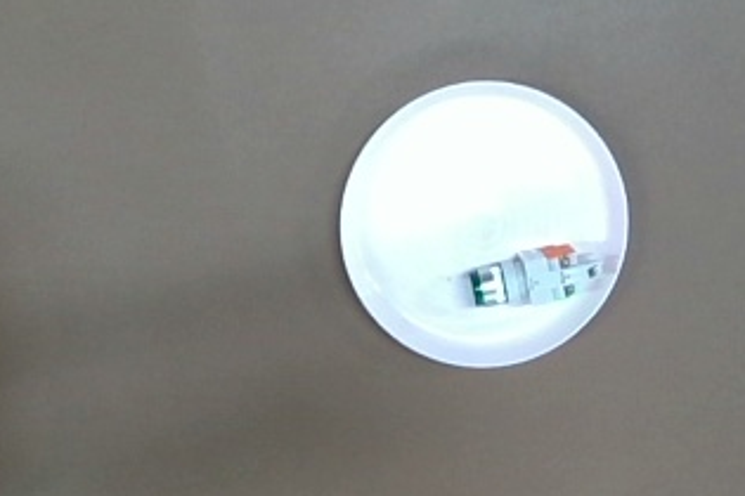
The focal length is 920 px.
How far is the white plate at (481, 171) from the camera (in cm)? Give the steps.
True size: about 18.5 cm
Opposite edges: (383, 325), (585, 123)
Size in pixels = sqrt((585 - 383)^2 + (325 - 123)^2) = 286 px
Distance from the camera = focal length * true size / size in pixels = 920 * 18.5 / 286 = 59.5 cm
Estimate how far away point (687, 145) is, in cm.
59.6
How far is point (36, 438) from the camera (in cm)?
62.9
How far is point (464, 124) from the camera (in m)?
0.59
